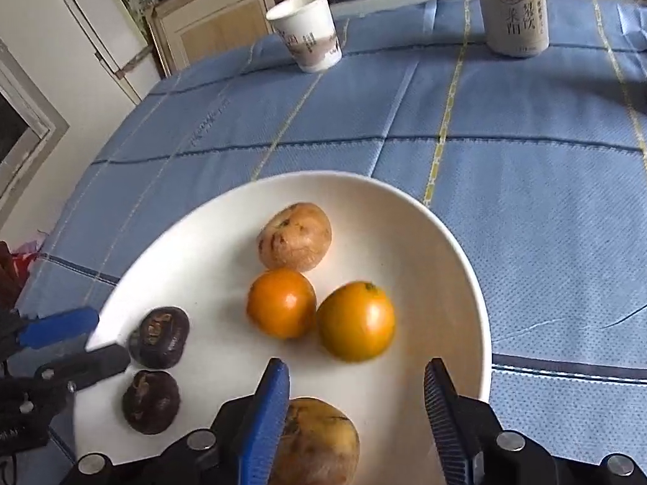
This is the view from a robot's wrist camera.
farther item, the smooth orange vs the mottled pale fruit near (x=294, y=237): The mottled pale fruit.
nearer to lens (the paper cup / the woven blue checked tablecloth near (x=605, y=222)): The woven blue checked tablecloth.
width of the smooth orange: 4 cm.
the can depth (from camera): 26 cm.
